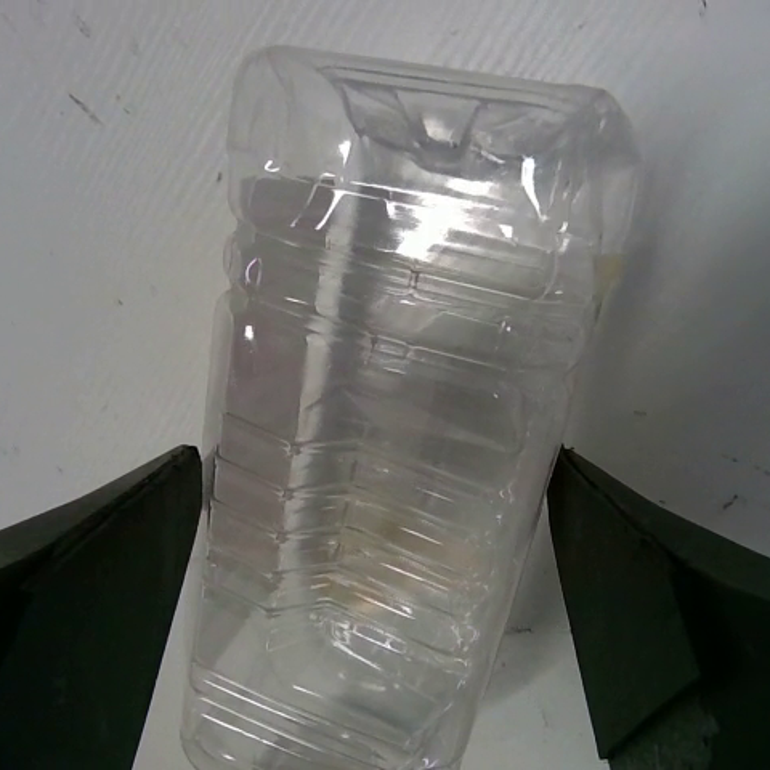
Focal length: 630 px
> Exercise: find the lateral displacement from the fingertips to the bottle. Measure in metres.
0.013 m right
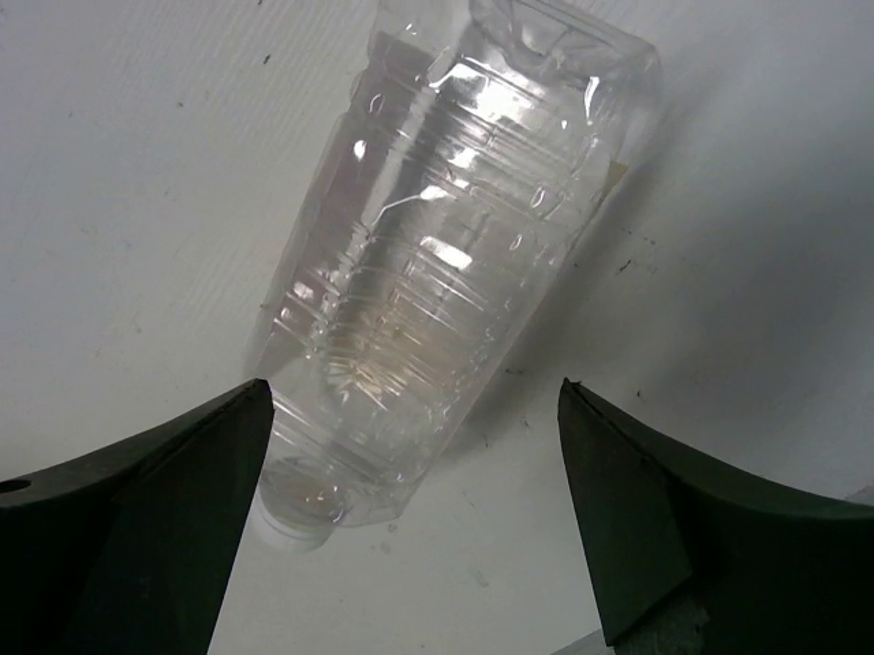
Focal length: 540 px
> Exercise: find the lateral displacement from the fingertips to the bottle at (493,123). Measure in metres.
0.028 m right
